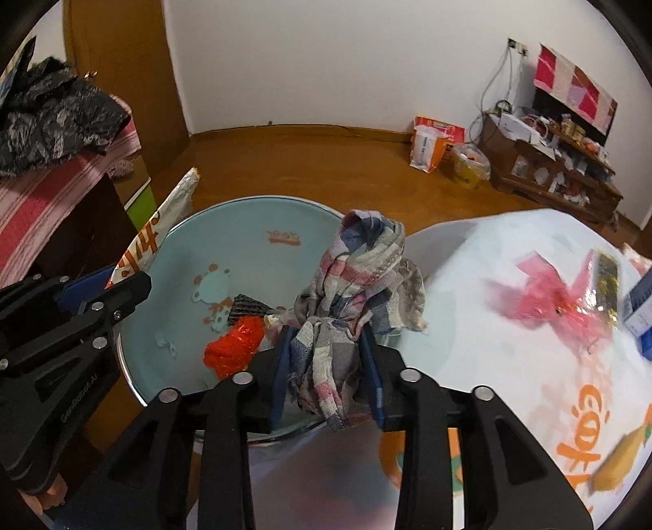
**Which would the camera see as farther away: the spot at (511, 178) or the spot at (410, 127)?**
the spot at (410, 127)

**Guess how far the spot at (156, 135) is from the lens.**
around 1.36 m

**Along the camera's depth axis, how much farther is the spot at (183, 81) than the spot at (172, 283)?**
around 1.16 m

